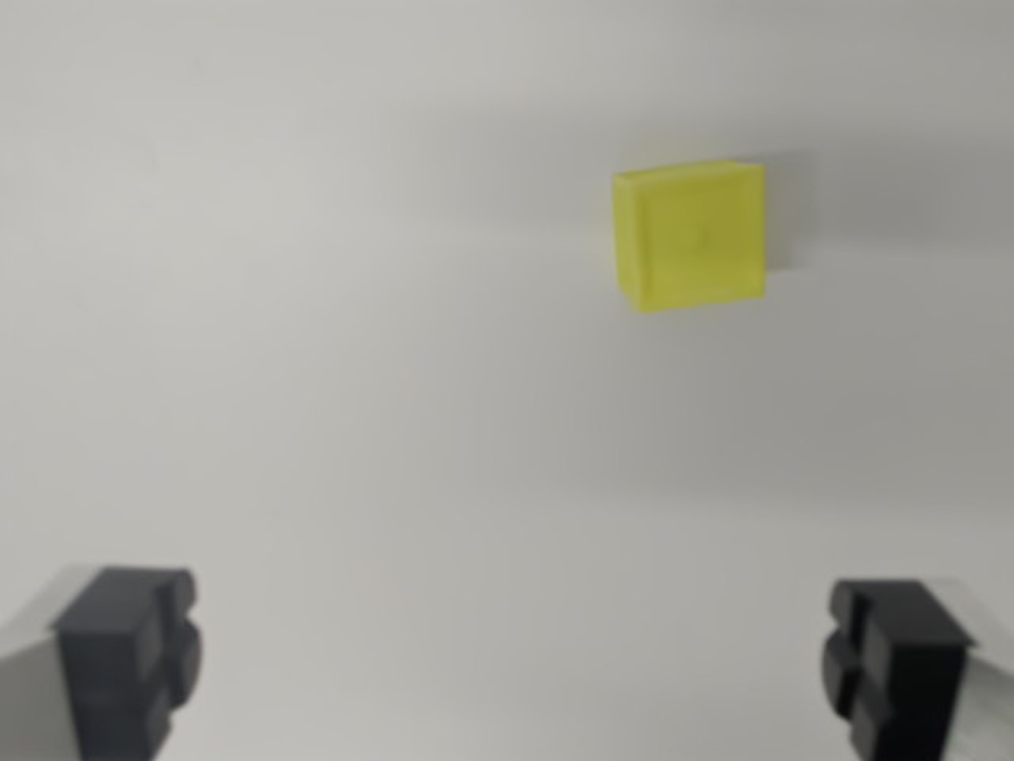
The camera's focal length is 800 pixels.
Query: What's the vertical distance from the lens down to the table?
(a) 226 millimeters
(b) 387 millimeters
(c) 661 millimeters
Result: (b) 387 millimeters
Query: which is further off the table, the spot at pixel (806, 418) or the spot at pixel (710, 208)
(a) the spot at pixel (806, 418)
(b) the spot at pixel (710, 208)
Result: (b) the spot at pixel (710, 208)
